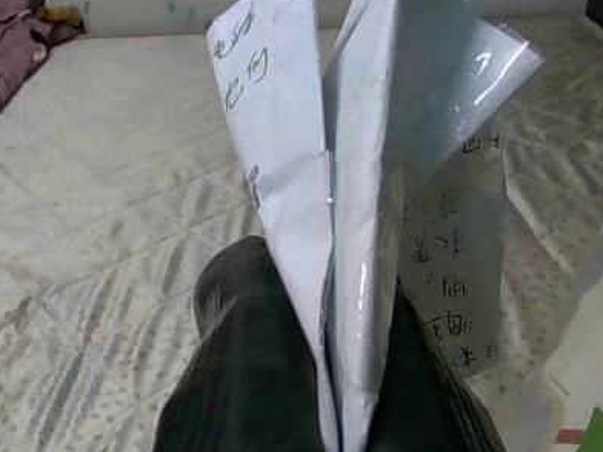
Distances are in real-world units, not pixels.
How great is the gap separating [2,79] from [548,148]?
0.94m

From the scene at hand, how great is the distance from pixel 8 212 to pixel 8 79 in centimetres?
45.4

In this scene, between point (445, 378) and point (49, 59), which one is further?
point (49, 59)

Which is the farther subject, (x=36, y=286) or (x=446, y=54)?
(x=36, y=286)

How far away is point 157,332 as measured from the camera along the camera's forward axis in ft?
2.01

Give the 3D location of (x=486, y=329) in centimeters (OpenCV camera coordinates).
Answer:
(3.7, 2.1, 13.0)

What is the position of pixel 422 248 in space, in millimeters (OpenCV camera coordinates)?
(21, 4, 115)

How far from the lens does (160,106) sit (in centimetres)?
104.7

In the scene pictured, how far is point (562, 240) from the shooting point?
72.8cm

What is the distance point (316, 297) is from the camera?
0.207 feet

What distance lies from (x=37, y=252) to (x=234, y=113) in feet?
2.33

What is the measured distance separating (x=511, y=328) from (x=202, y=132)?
550 mm

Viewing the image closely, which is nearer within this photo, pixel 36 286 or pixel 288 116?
pixel 288 116

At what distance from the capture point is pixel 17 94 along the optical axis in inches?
43.83

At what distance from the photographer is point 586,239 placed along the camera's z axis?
73.1 centimetres

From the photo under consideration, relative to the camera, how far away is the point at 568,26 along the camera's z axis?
48.83 inches

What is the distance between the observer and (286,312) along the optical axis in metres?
0.07
